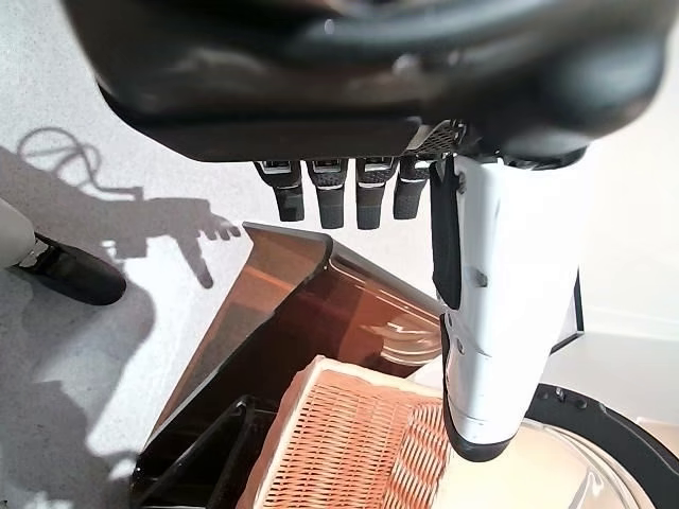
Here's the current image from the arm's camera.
[request] Estimate how far pixel (152, 329) lies from pixel (79, 461) in the physical scene. No need to be exact. Reply in plain English.
[reply] A string stretched from pixel (79, 461) to pixel (152, 329) would measure 208 mm.
[request] Estimate how far pixel (75, 280) lies from pixel (96, 416) in the physical scene. No need to be exact. Reply in plain English.
[reply] A string stretched from pixel (96, 416) to pixel (75, 280) would measure 215 mm.
[request] Estimate how far pixel (110, 365) lies from pixel (76, 256) in the physical scene. No need to be exact. Reply in plain English.
[reply] A string stretched from pixel (76, 256) to pixel (110, 365) would measure 177 mm.
[request] Guess how far pixel (110, 365) is from the lens. No need to be exact. Reply in plain English.
[reply] The distance between the lens and pixel (110, 365) is 524 mm.
[request] How far off is pixel (152, 329) from whoever took this picture? No need to be exact. Reply in plain English.
[reply] Pixel (152, 329) is at a depth of 557 mm.
[request] In this picture, how far from the camera is pixel (75, 280)? No need to be exact. Reply in plain English.
[reply] In this image, the depth of pixel (75, 280) is roughly 466 mm.
[request] How far back from the lens is pixel (105, 320)? No need to be exact. Reply in plain English.
[reply] From the lens, pixel (105, 320) is about 521 mm away.
